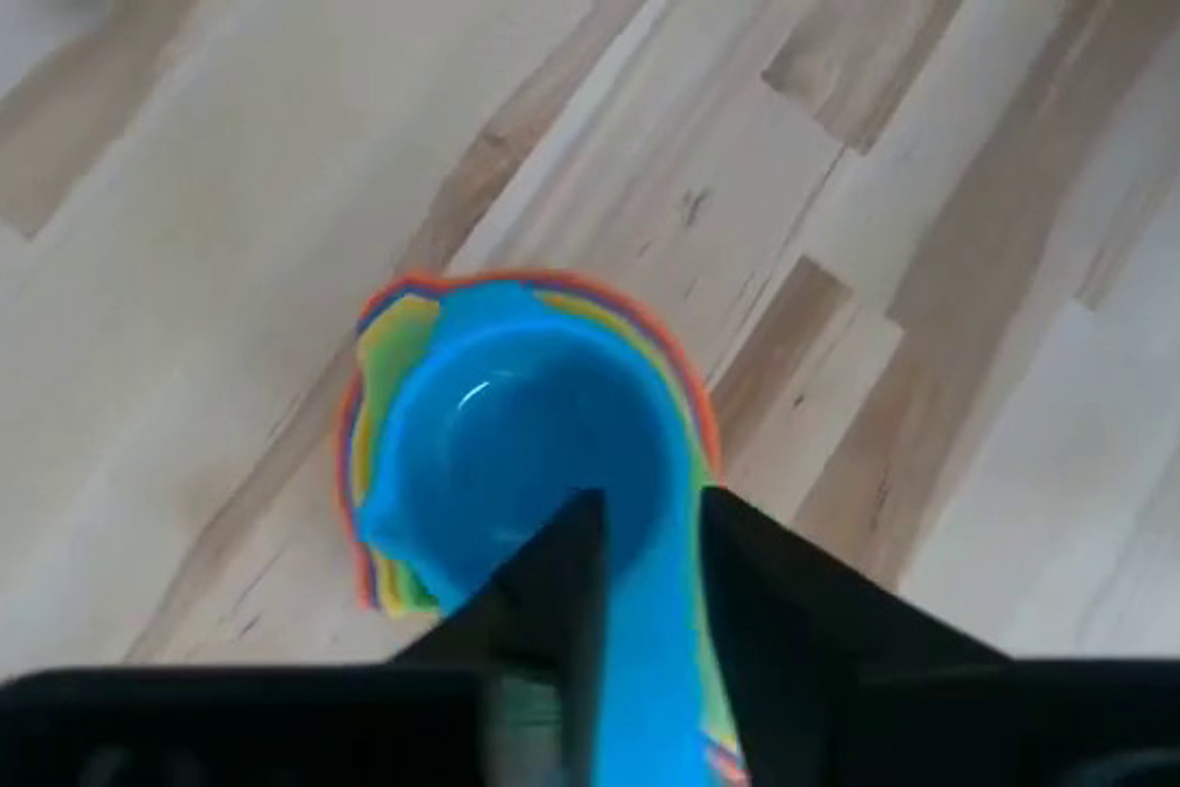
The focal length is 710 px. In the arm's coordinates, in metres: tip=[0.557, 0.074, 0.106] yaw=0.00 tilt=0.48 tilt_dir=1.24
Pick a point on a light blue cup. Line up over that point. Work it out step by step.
Light blue cup: pixel (532, 416)
Spot straight below the gripper: (568, 490)
Gap right in the image ≈ -0.016 m
Gap up in the image ≈ 0.018 m
Image right, in the arm's axes = (cos(yaw), sin(yaw)) = (cos(0.00), sin(0.00)) = (1.000, 0.000)
Image up, in the arm's axes = (-sin(yaw), cos(yaw)) = (0.000, 1.000)
Move = gap right × image right + gap up × image up = -0.016 × (1.000, 0.000) + 0.018 × (0.000, 1.000) = (-0.016, 0.018) m
Goal = tip + move = (0.557, 0.074) + (-0.016, 0.018) = (0.541, 0.092) m
Length of the move = √((-0.016)² + 0.018²) = 0.024 m
Lined up before moving (within 0.02 m)? 0.024 ≥ 0.02, so no
